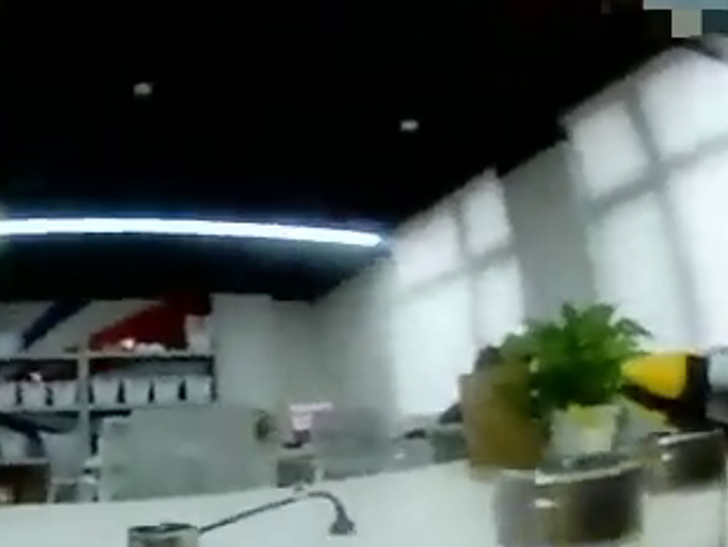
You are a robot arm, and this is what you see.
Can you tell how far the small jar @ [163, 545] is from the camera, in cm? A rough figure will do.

Around 22 centimetres.

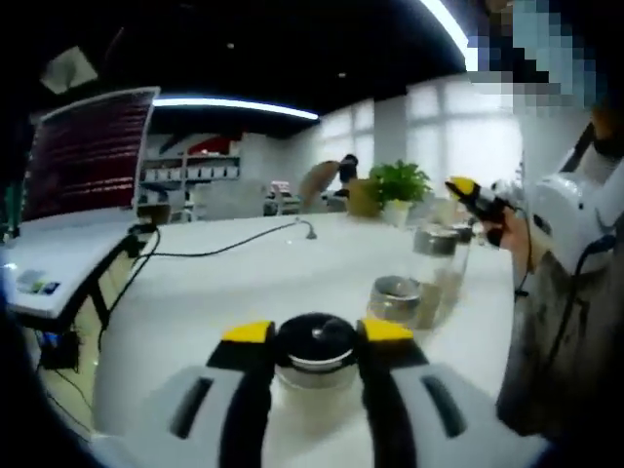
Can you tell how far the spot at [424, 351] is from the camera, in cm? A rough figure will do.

Around 17 centimetres.

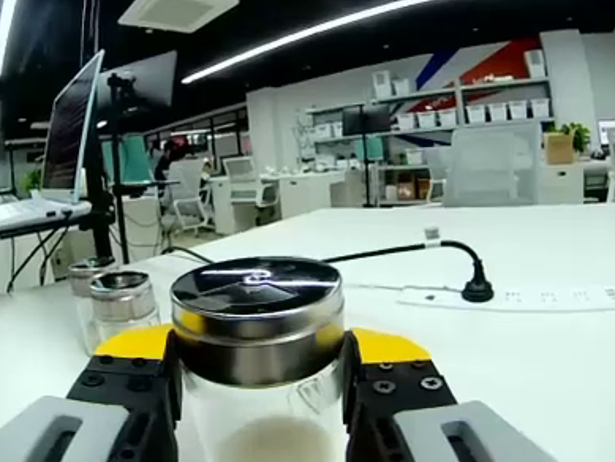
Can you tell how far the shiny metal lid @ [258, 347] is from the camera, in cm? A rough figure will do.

Around 9 centimetres.

